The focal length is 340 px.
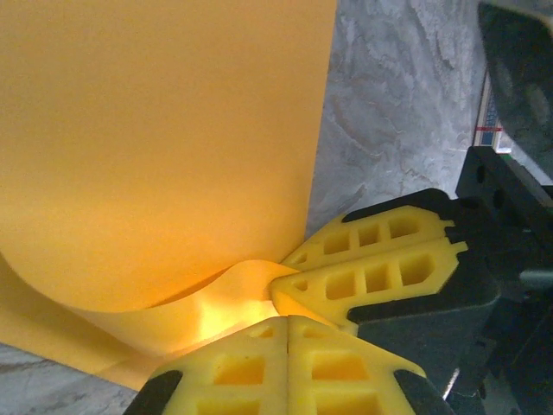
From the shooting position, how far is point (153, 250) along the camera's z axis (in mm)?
91

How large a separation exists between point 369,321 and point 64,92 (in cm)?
9.2

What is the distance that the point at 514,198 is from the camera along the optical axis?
0.11m

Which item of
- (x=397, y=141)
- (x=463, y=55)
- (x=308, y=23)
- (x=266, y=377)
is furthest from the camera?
(x=463, y=55)

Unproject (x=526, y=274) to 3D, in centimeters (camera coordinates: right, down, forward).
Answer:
(6.4, 1.7, 8.7)

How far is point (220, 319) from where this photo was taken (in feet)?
0.36

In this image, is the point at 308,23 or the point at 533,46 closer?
the point at 533,46

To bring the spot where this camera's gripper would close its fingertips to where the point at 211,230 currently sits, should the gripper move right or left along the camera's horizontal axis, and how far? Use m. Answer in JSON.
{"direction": "left", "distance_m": 0.023}

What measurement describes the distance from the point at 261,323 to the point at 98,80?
67 millimetres

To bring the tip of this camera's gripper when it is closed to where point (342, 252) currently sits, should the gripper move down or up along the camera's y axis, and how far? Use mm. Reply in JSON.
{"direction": "up", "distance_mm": 19}

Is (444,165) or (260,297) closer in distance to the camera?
(260,297)

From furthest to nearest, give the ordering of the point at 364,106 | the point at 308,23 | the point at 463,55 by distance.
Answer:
1. the point at 463,55
2. the point at 364,106
3. the point at 308,23

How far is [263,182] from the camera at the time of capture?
116mm

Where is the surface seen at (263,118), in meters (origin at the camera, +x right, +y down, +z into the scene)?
(-0.005, -0.029, 0.111)

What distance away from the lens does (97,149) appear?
3.01 inches

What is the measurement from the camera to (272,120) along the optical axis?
113 mm

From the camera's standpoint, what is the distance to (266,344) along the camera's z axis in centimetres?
7.4

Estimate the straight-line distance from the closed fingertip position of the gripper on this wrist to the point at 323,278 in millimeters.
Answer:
26

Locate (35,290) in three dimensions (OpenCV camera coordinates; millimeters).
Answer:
(-53, 18, 73)

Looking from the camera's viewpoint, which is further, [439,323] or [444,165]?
[444,165]

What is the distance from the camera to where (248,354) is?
71mm

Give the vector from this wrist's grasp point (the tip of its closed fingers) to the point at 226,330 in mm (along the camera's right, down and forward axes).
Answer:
(-19, 6, 19)

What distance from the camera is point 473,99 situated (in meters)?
0.26

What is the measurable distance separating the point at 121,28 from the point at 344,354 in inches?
3.38

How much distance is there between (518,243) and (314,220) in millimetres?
71
